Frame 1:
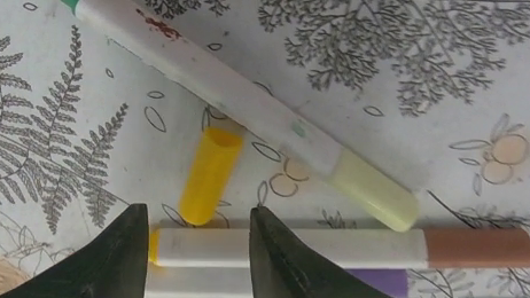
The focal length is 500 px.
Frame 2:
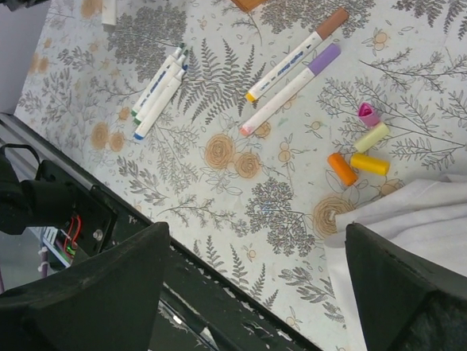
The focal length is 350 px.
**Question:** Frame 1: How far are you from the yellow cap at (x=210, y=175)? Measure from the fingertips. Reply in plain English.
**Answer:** 1.4 cm from the fingertips.

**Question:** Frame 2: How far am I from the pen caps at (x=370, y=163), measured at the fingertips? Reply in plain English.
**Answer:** Approximately 17.0 cm.

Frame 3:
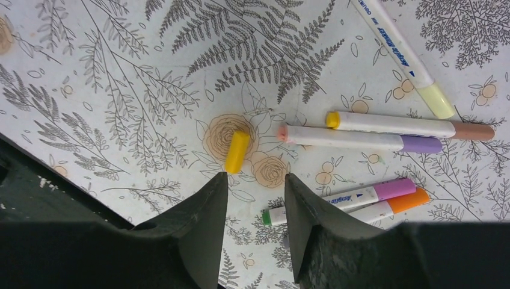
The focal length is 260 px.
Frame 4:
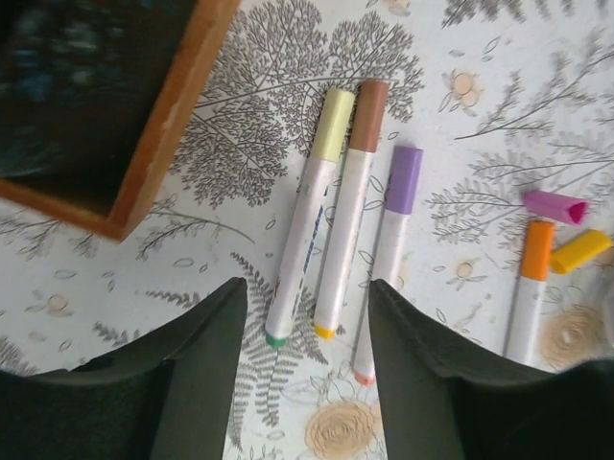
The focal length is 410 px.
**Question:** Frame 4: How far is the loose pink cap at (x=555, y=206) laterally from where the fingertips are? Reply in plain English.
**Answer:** Maybe 11.7 cm right.

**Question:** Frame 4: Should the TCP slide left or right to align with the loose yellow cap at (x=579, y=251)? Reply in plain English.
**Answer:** Going by the photo, right.

